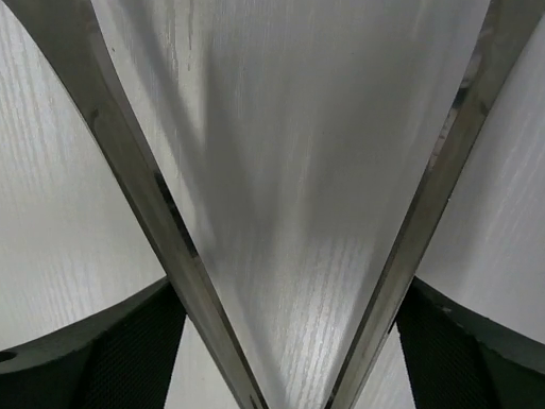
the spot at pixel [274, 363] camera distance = 7 inches
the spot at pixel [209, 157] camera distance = 5 inches
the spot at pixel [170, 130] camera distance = 5 inches
